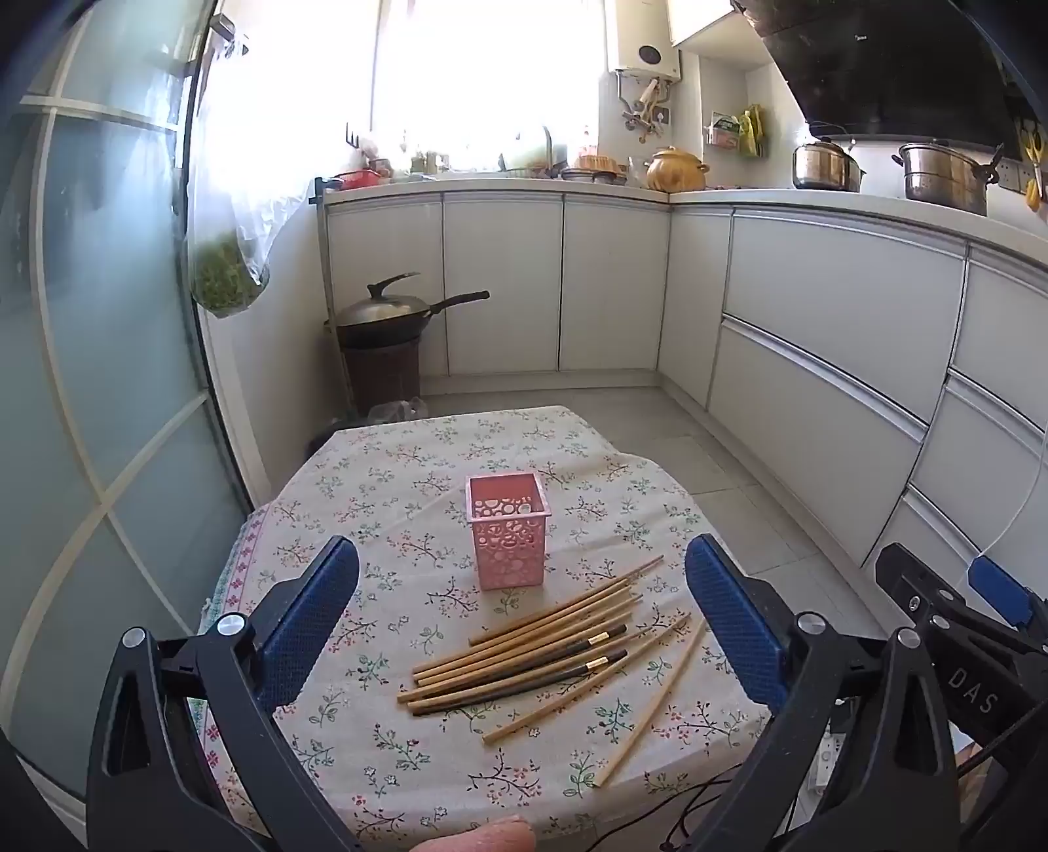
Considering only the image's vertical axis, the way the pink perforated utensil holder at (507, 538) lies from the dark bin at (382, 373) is down.
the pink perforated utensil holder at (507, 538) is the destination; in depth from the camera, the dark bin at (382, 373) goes closer
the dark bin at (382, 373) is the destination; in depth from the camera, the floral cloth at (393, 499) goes farther
